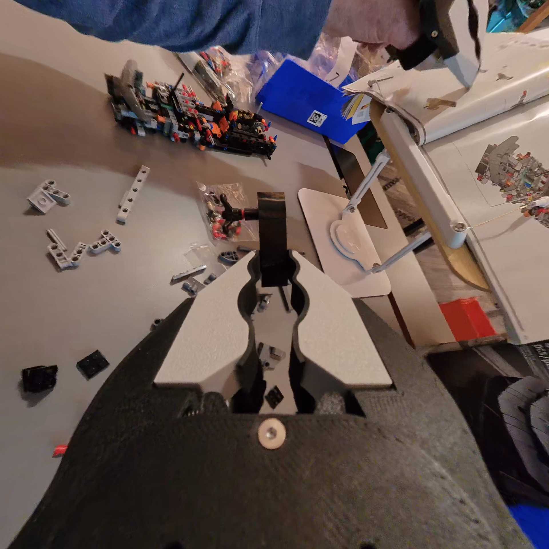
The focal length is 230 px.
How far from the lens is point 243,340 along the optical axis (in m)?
0.07

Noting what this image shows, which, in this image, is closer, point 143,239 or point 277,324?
point 143,239

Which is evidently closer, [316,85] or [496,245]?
[496,245]

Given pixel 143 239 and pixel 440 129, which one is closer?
pixel 143 239

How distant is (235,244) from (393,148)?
24.9cm

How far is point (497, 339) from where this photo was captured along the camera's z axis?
349 mm

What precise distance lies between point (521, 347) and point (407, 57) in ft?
1.30

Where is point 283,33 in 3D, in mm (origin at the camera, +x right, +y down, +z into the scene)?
(9, -249, 238)

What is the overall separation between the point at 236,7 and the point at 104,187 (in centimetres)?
22.0

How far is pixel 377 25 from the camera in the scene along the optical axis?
0.792 feet

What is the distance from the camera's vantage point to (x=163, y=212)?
0.915ft

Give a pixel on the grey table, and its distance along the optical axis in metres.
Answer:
(74,312), 0.197 metres

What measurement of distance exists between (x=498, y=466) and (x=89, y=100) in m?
0.75

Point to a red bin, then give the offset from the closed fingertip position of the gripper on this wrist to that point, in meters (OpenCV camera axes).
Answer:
(466,319), offset (1.461, 0.358, 1.601)

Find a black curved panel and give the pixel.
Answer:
(272,231)

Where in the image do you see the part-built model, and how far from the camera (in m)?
(190, 119), 0.330 m

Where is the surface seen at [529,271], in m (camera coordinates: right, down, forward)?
(0.254, -0.003, 0.230)

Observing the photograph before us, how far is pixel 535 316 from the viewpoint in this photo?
0.22 metres

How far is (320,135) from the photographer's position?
1.934ft

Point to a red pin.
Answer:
(217,233)

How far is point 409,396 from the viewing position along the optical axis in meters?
0.06

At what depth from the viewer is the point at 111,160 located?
27.4 cm

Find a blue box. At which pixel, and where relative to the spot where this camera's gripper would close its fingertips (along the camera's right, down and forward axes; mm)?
(306, 98), offset (67, -362, 340)
